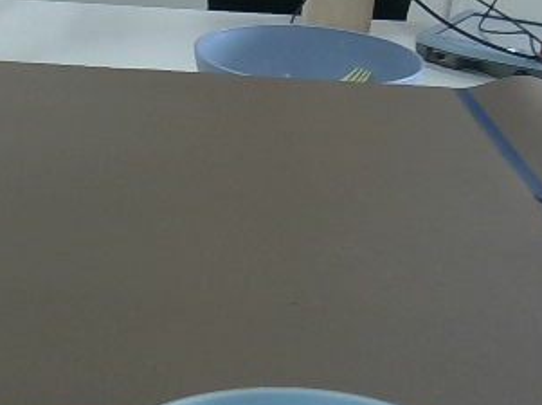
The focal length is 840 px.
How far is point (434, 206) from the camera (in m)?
0.439
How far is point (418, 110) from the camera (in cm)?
57.5
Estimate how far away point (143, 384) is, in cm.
29.3
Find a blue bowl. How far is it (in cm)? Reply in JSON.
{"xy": [252, 51], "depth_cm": 77.5}
